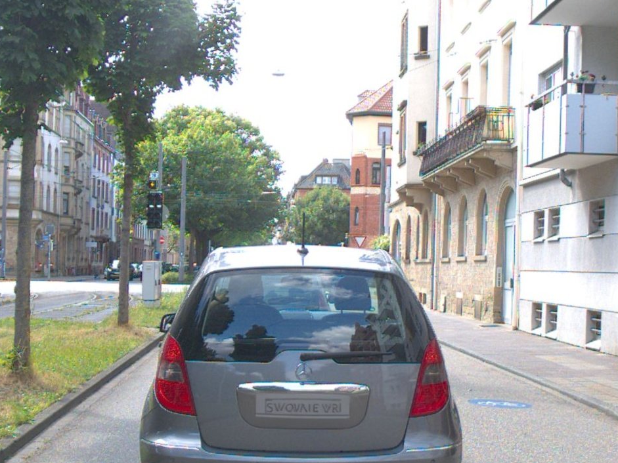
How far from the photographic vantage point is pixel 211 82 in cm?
2091

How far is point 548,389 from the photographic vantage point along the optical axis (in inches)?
551

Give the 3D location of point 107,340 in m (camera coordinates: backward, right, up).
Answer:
(-18.87, -3.60, -1.85)

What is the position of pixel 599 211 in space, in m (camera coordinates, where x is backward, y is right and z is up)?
(-21.14, 5.77, 0.38)

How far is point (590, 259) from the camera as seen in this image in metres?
21.1

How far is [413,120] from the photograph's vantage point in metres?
41.2

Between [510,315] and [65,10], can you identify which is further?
[510,315]

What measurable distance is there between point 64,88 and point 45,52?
469 mm

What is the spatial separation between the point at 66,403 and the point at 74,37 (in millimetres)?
3711

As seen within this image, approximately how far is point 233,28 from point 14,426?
1300cm

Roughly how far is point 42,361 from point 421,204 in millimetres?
30375

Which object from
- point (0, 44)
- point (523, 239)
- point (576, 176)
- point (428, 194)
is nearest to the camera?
point (0, 44)

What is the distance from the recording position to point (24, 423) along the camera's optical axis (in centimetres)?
933

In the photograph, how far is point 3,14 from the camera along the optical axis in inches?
434

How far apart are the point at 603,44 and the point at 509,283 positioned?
343 inches

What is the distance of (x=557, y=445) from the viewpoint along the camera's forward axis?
9371 mm

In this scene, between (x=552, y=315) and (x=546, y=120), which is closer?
(x=546, y=120)

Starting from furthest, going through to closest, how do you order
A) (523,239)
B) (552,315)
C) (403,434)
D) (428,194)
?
(428,194) > (523,239) > (552,315) > (403,434)

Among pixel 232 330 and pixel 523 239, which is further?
pixel 523 239

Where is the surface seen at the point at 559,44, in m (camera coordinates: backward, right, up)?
(-23.82, 5.60, 3.99)

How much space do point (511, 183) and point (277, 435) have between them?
2335 cm

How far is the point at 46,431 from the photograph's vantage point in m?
9.50

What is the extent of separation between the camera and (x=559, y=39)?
2383 cm
